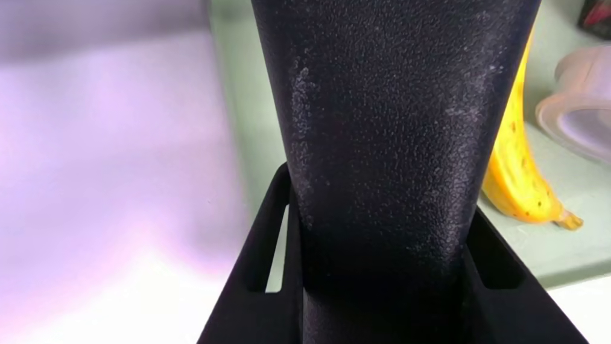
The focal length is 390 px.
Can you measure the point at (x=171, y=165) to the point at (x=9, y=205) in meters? Roughly 0.107 metres in a straight line.
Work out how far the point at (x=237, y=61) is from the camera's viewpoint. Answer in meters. Roughly 0.277 metres from the viewpoint.
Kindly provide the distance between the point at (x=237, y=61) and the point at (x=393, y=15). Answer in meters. It's about 0.227 metres.
